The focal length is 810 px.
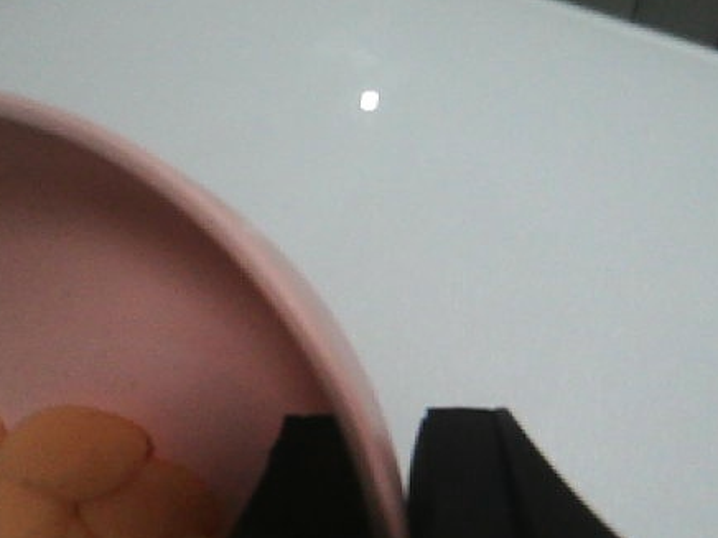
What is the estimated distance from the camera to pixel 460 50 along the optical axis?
2.047ft

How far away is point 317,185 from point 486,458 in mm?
413

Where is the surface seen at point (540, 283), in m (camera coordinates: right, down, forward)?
(0.098, 0.008, 0.437)

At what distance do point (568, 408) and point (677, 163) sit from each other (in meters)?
0.221

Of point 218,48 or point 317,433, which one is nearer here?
point 317,433

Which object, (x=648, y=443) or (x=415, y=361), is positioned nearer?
(x=648, y=443)

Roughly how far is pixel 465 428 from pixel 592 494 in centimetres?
26.2

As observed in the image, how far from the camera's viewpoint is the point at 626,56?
0.616 meters

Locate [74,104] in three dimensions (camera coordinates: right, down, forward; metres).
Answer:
(-0.197, -0.114, 0.567)

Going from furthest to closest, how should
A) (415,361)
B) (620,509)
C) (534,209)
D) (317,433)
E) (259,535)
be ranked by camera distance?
1. (534,209)
2. (415,361)
3. (620,509)
4. (317,433)
5. (259,535)

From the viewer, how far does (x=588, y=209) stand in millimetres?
482

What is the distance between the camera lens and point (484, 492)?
0.300 feet

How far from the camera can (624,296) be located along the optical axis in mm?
429

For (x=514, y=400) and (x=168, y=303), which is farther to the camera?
(x=514, y=400)

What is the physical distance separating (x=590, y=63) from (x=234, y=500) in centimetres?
53.3

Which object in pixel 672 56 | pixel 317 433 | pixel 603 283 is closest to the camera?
pixel 317 433

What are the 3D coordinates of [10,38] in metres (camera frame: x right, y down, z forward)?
(-0.267, -0.177, 0.631)

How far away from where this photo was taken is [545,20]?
0.659m

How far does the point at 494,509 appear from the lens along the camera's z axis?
89 millimetres

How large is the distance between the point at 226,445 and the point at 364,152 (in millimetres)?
385

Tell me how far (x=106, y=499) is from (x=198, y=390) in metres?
0.028

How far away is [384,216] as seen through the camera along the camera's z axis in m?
0.479

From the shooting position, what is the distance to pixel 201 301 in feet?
0.494
